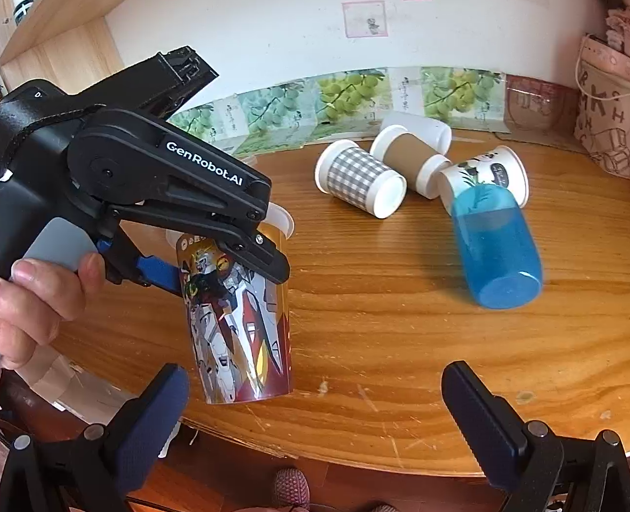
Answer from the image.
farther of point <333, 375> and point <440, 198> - point <440, 198>
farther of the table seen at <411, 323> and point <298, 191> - point <298, 191>
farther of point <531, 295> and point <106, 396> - point <106, 396>
